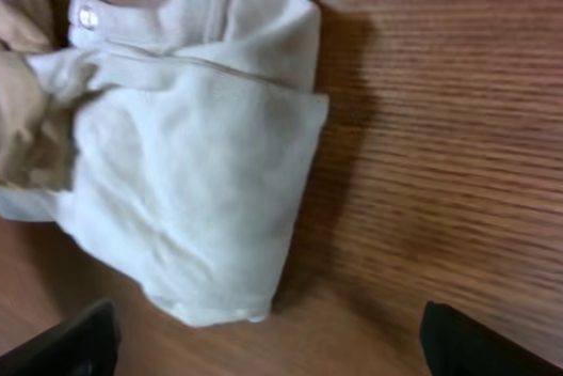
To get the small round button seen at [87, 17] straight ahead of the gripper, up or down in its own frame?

up

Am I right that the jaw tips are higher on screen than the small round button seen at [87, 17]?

no

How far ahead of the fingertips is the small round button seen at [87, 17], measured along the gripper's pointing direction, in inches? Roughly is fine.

3in

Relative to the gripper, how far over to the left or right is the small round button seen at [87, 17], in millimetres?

left by 70mm

